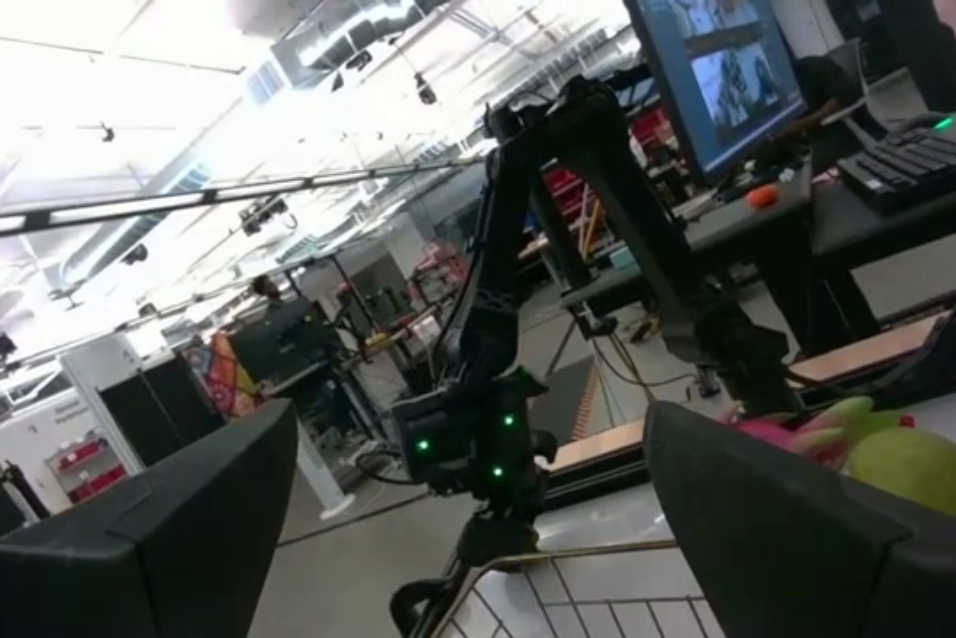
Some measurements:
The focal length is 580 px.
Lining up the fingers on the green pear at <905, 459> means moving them 30.4 centimetres right and 15.3 centimetres down.
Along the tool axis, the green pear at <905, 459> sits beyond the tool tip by 22.1 centimetres.
